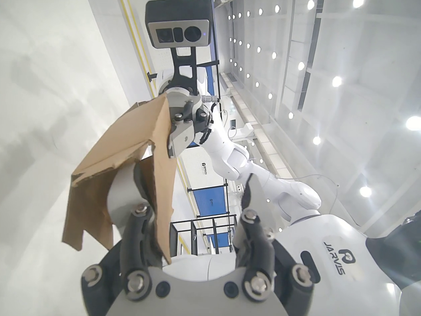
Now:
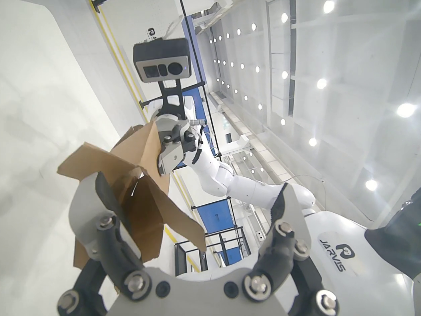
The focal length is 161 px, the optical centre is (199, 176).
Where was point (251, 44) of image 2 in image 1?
[272, 27]
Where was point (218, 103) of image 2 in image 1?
[228, 86]
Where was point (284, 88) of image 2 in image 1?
[298, 79]
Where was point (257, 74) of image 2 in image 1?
[273, 60]
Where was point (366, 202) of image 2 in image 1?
[357, 207]
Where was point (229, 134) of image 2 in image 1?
[233, 121]
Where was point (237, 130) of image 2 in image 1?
[243, 117]
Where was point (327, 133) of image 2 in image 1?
[333, 133]
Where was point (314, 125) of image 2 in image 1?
[321, 123]
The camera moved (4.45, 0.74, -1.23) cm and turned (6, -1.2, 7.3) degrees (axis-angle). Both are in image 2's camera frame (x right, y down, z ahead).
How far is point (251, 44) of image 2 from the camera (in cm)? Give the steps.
Match in image 1: (272, 27)
Lens distortion: too large to triangulate
Depth by eye ~ 497.1 cm
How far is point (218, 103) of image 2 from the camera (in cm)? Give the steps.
Match in image 1: (228, 86)
Lens distortion: small
Without the rotation = (228, 86) rotated by (-6, 1.2, -7.3) degrees = (220, 104)
Parallax in x = 220 - 218 = 2 px, too small to triangulate
Depth by eye ~ 652.5 cm
